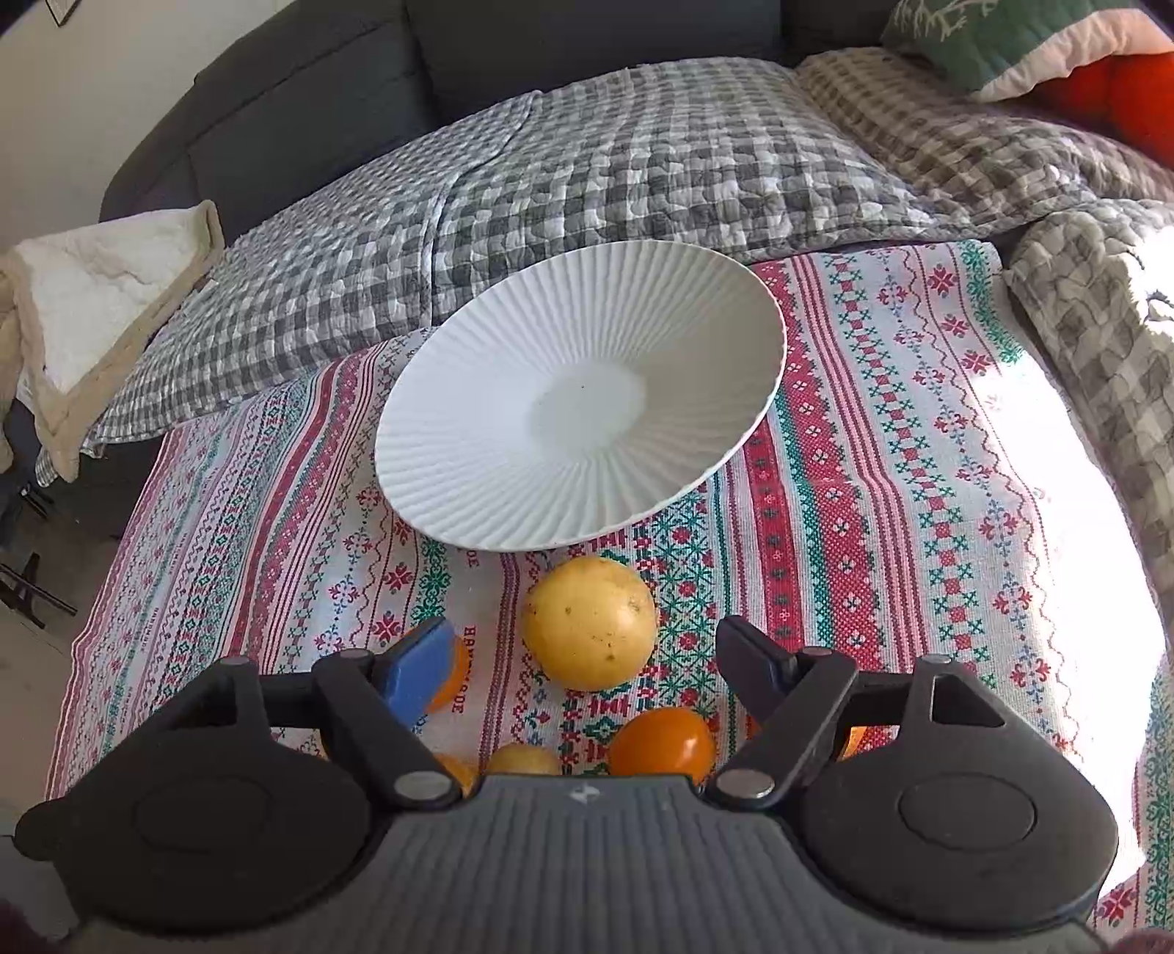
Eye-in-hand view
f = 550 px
> Give your best guess for how wide the round yellow speckled fruit at (588, 617) is. Give it in cm.
4.8 cm.
> Tell me the distance from the camera to the patterned cloth at (894, 514). Give it in cm.
18.7 cm.
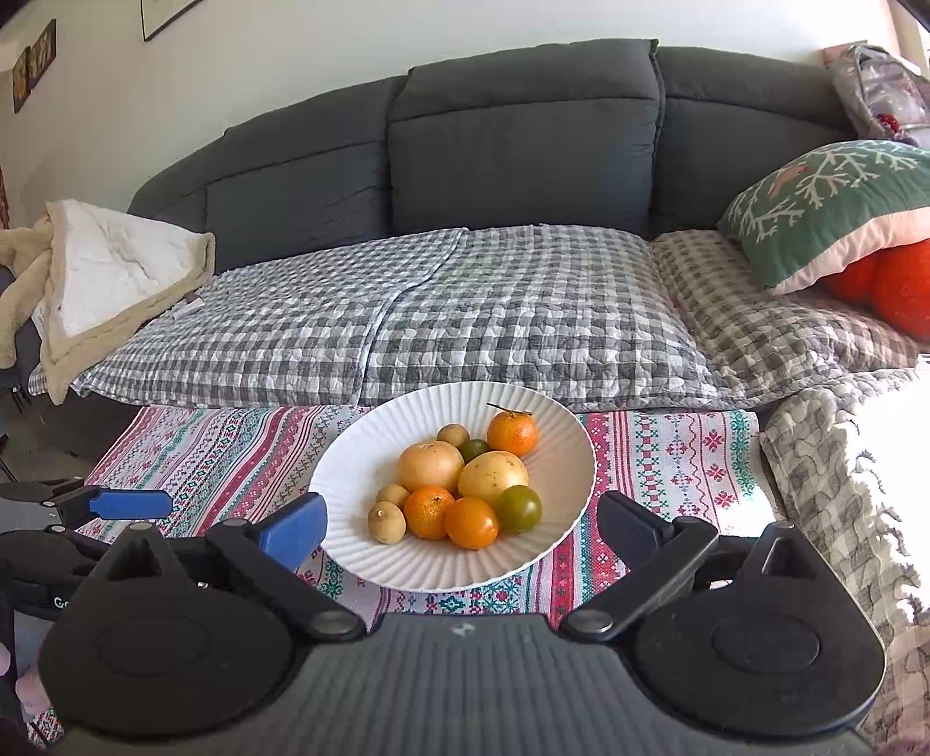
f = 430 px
> Give your best guess for how wide the orange fruit at (472, 526) is. Give it in cm.
3.3 cm.
> Tell me the distance from the camera to the tan fruit at (489, 473). Give it in cm.
28.8 cm.
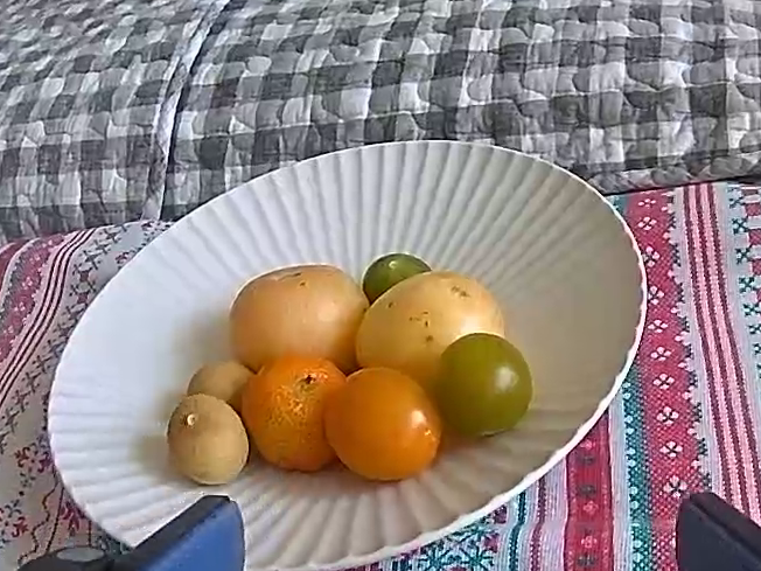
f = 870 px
> Give your best guess for how wide the greenish tomato at (481, 385) is. Give it in cm.
2.8 cm.
> Tell me the distance from the camera to the greenish tomato at (481, 385). Give it in cm.
24.7 cm.
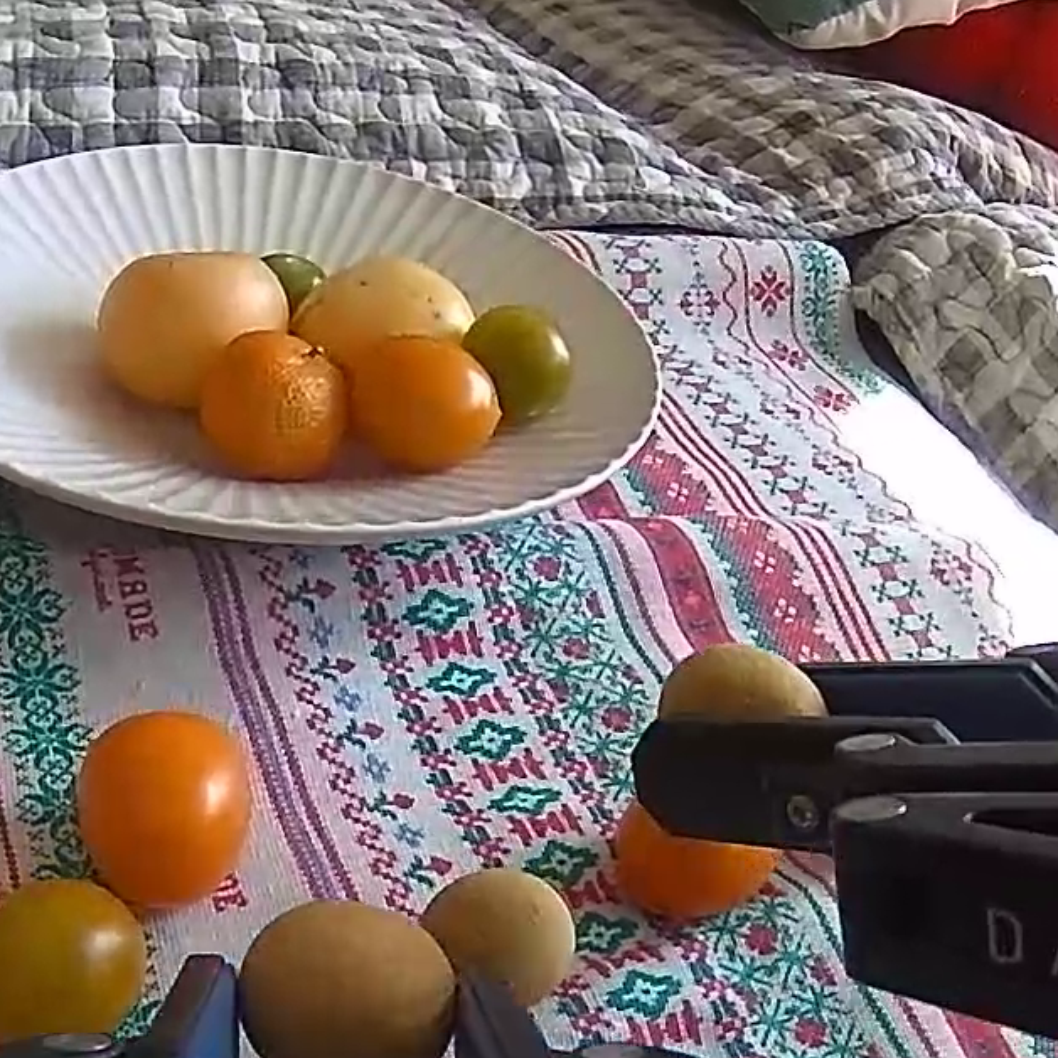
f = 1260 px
> Give your best guess for how wide the orange tomato at (160, 777) is. Give it in cm.
3.1 cm.
> Tell me the distance from the camera to the orange tomato at (160, 777). Give it in cm.
22.2 cm.
